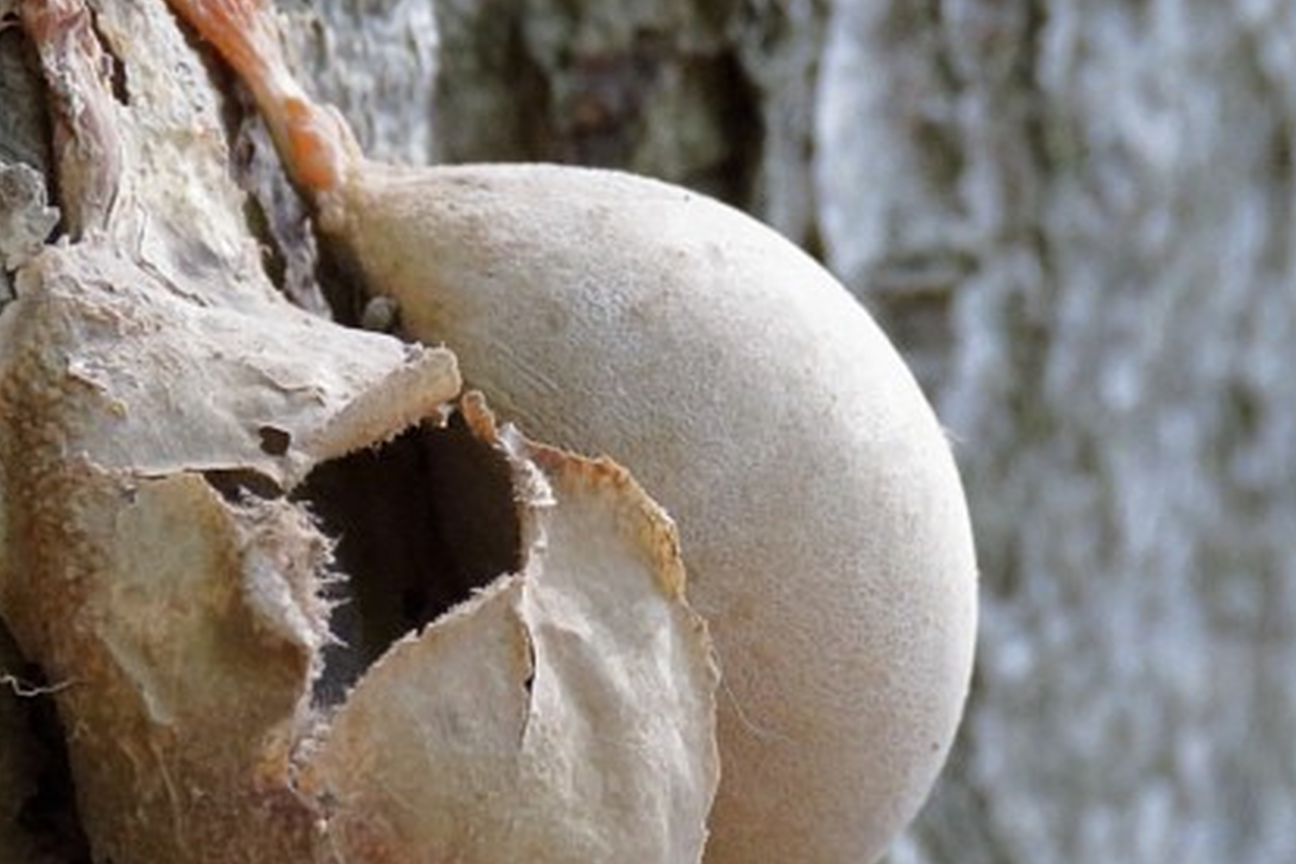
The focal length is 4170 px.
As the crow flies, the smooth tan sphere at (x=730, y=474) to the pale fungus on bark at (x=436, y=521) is 1.5cm.
